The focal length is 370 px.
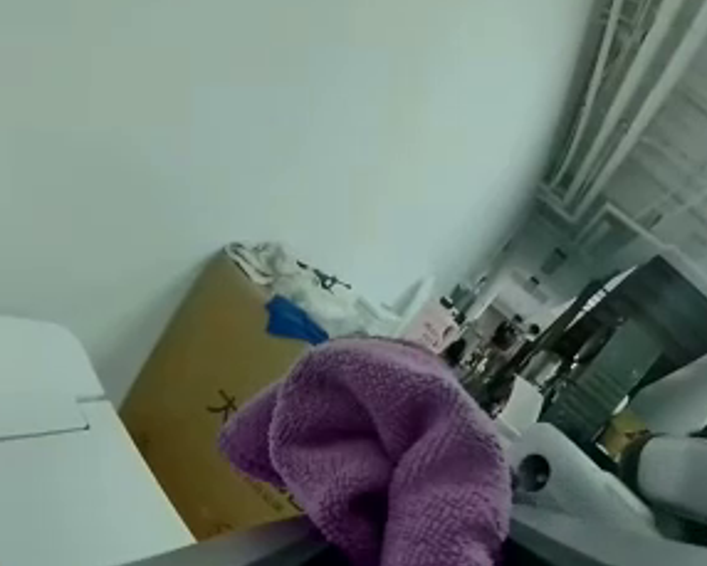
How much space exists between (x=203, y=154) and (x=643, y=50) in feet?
6.440

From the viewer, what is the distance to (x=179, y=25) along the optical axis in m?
0.466

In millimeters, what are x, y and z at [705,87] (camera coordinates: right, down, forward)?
(1902, -1189, 1452)

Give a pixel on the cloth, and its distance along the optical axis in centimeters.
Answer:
[409,507], 6.8 centimeters

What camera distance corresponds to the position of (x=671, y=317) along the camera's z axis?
114.27 inches

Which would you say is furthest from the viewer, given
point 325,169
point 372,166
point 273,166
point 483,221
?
point 483,221

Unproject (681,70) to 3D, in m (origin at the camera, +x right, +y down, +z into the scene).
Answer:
(1.472, -1.069, 1.255)

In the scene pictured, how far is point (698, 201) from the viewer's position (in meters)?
2.019

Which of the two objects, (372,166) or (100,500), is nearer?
(100,500)

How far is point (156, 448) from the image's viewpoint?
799 millimetres

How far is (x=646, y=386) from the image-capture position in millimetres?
3516

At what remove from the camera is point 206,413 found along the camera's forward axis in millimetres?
762

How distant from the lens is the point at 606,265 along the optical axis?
3.473 meters

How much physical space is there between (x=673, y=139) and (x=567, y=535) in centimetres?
298.1

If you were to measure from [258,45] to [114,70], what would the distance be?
0.762 ft

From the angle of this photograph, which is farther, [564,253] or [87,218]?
[564,253]

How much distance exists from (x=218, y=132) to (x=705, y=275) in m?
3.661

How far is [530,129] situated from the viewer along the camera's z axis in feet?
6.282
